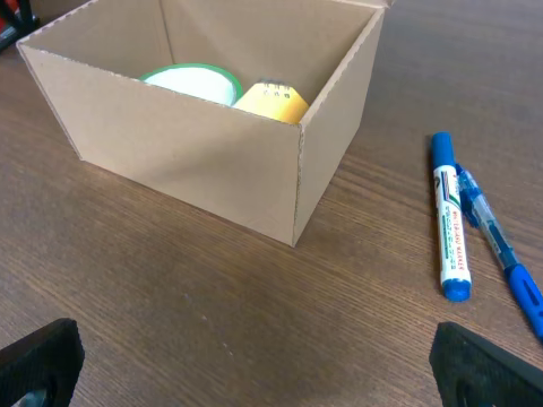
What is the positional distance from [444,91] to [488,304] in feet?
0.708

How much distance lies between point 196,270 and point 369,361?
11.5 cm

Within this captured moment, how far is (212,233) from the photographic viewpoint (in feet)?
0.832

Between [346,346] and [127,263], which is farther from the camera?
[127,263]

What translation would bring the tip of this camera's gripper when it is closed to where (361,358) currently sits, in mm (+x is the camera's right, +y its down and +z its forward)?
(53, 50, 107)

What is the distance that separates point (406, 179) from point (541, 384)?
0.231 metres

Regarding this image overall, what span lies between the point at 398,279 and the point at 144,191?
191 mm

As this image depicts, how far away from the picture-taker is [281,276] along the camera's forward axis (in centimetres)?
23.3

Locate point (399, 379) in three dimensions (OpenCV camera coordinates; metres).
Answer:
(0.068, 0.093, 0.196)

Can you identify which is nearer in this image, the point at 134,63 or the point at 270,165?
the point at 270,165

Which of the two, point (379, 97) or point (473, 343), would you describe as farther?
point (379, 97)

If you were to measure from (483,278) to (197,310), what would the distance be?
0.177 meters

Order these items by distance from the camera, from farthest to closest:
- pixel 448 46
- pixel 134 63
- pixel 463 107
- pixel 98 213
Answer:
pixel 448 46 → pixel 463 107 → pixel 134 63 → pixel 98 213

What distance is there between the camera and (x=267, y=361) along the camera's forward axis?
0.201 m

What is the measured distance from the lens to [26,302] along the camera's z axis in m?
0.221

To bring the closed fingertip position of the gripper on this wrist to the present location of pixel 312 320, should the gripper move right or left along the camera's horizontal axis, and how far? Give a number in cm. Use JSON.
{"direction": "right", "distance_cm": 2.8}

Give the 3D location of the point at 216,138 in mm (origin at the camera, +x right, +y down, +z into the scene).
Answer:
(-32, -38, 212)

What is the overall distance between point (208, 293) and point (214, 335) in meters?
0.026

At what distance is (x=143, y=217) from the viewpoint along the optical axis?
262 mm

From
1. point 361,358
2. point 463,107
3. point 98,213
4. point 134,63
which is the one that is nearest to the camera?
point 361,358

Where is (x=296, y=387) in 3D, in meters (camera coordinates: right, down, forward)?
(0.013, 0.097, 0.193)

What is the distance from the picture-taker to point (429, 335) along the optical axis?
210mm

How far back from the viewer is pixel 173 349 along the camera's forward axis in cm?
20.5

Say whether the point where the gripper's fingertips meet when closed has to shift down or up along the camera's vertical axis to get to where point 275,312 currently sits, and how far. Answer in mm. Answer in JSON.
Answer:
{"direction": "down", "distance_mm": 30}

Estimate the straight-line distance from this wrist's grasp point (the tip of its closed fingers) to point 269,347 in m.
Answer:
0.120

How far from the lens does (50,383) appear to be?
8.0 centimetres

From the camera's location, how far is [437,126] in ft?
1.054
